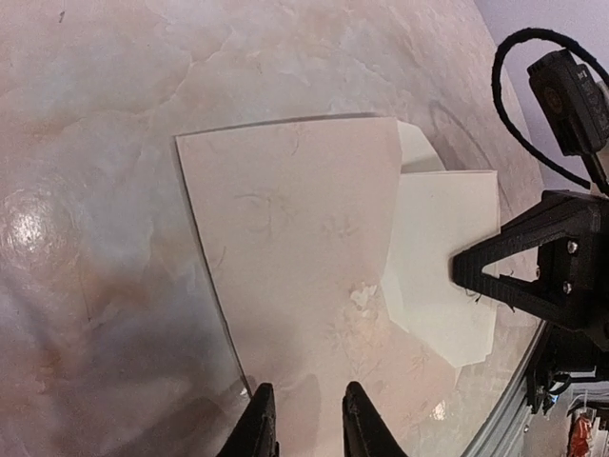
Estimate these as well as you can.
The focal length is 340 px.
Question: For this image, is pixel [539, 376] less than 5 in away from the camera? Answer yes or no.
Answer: no

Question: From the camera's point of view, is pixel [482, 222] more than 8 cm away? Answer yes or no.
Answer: yes

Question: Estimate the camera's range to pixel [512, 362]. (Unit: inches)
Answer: 10

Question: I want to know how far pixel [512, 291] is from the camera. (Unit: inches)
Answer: 6

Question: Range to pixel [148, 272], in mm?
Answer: 98

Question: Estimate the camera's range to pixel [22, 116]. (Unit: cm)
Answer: 8

